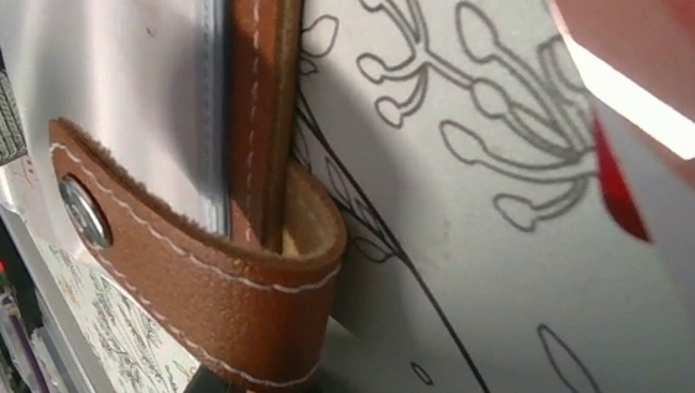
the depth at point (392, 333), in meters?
About 0.071 m.
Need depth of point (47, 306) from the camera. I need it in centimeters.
30.1 cm.
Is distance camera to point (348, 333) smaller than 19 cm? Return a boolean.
True
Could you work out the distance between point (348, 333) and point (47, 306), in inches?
10.7 in or so.
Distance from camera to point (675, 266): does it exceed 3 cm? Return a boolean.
True
